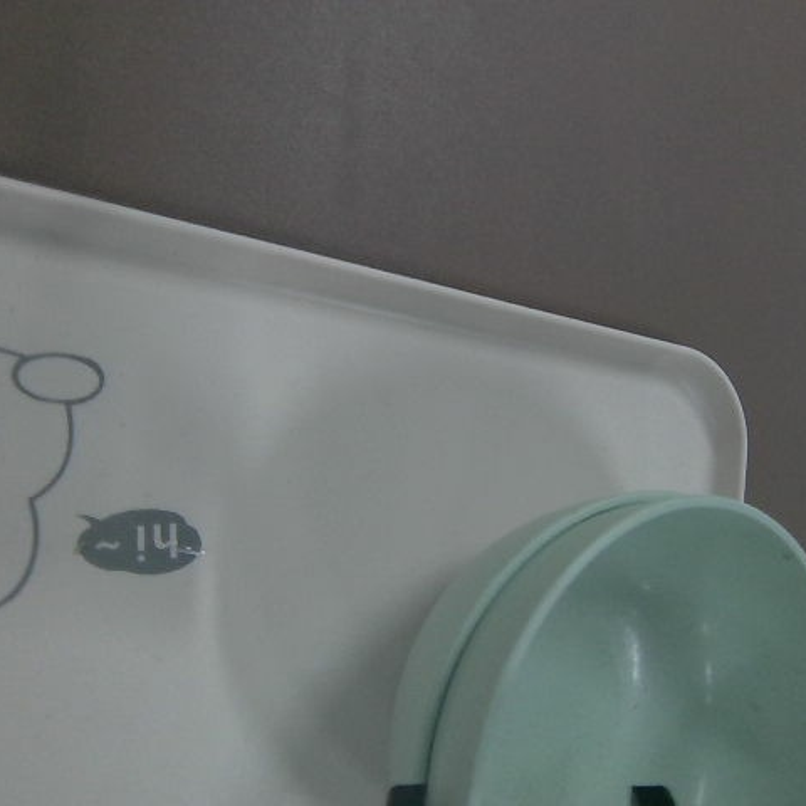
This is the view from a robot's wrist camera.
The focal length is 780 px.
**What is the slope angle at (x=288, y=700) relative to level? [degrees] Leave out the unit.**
1

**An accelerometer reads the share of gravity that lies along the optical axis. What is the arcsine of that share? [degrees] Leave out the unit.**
65

